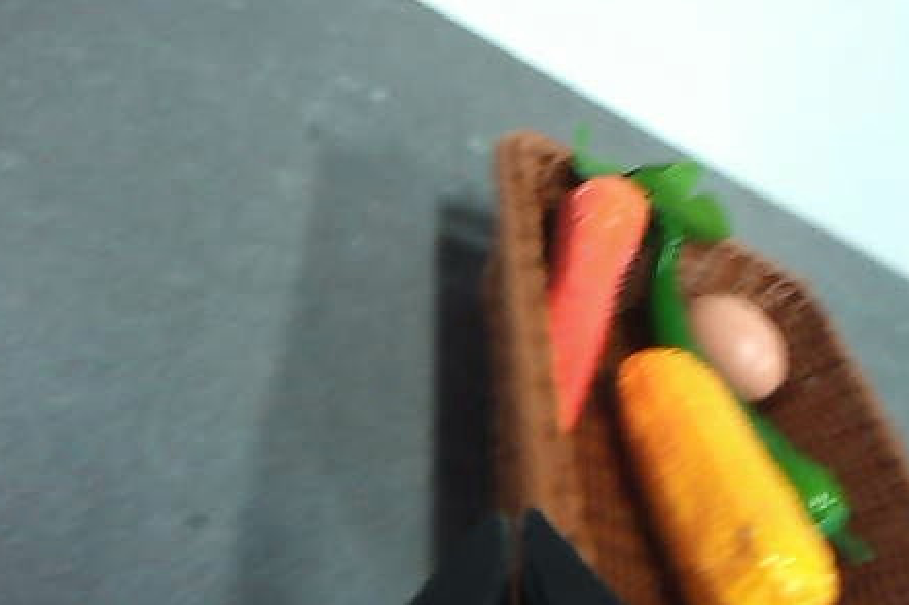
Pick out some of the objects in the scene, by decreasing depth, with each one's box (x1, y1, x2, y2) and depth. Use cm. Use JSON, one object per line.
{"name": "green toy chili pepper", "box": [650, 212, 705, 358], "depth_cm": 42.7}
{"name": "red toy carrot", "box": [547, 175, 650, 432], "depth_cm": 39.8}
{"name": "green toy chili pepper", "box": [747, 407, 874, 564], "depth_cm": 36.5}

